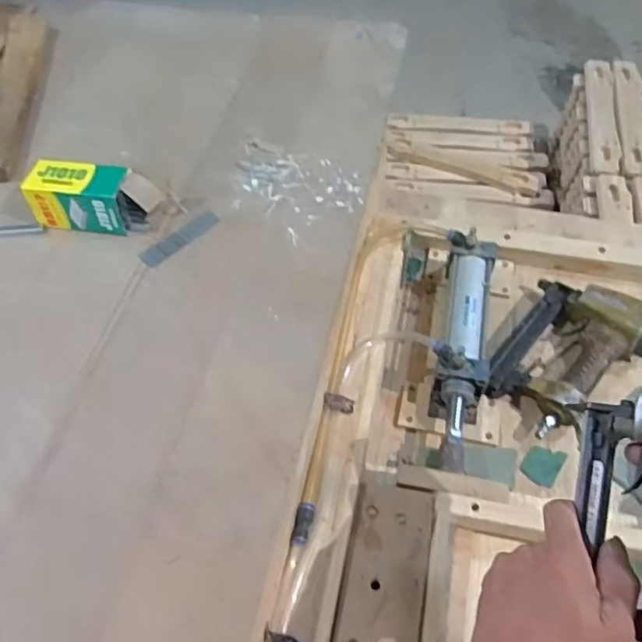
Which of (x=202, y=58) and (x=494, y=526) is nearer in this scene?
(x=494, y=526)

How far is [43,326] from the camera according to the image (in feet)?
2.08

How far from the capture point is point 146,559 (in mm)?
491

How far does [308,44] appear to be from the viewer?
920 millimetres

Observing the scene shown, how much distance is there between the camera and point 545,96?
2379mm

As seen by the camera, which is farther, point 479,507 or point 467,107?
point 467,107

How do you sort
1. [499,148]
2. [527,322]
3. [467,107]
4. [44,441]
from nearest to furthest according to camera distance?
[44,441] → [527,322] → [499,148] → [467,107]

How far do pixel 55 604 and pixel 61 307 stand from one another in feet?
1.03

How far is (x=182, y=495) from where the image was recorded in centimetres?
52.1

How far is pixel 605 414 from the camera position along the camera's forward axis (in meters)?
0.42

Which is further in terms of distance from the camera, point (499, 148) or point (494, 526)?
point (499, 148)

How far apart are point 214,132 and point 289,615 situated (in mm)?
618

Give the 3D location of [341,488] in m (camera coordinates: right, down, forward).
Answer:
(0.021, 0.173, 0.598)

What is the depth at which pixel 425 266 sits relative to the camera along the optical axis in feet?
2.81

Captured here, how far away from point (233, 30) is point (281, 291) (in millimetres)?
545

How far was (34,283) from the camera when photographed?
2.207 ft

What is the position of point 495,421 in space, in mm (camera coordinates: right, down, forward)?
(217, 125, 719)

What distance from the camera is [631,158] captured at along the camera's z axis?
148.8 cm

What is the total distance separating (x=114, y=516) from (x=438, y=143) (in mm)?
1551

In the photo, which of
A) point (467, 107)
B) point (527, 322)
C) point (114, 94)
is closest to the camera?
point (527, 322)

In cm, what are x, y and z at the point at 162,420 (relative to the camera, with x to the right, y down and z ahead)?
(-15.5, 9.7, 56.7)

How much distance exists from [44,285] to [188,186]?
21.7 cm

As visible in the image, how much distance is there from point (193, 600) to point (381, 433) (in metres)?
0.32
